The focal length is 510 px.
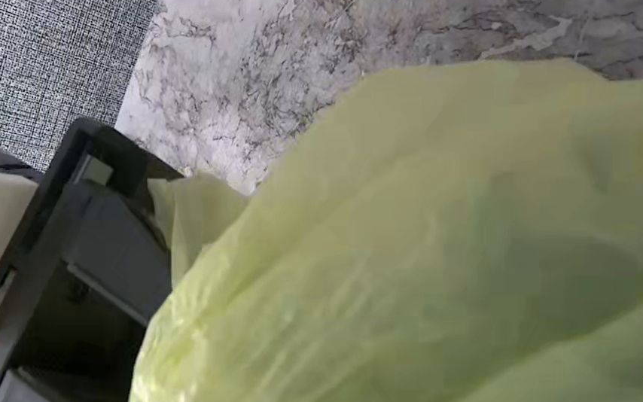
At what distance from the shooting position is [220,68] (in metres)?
0.536

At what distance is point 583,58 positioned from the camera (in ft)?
1.023

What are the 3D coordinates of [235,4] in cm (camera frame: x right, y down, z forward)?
(-9.4, -20.2, 53.5)

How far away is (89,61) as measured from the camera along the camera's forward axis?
2.228 ft

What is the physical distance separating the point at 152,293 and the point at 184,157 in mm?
450

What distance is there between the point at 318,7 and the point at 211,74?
155 mm

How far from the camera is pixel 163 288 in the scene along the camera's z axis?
13.2 centimetres

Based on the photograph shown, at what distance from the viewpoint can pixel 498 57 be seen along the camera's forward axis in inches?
13.46

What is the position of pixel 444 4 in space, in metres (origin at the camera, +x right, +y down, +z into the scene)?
(0.079, -0.126, 0.370)

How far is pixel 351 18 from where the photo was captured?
16.62 inches

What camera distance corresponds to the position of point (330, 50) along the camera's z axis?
0.432 meters

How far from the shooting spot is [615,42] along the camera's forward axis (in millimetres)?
303

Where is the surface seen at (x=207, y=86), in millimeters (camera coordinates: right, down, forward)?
(-128, -121, 549)

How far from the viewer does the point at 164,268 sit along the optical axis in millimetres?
134

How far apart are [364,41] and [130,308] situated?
32.5 centimetres
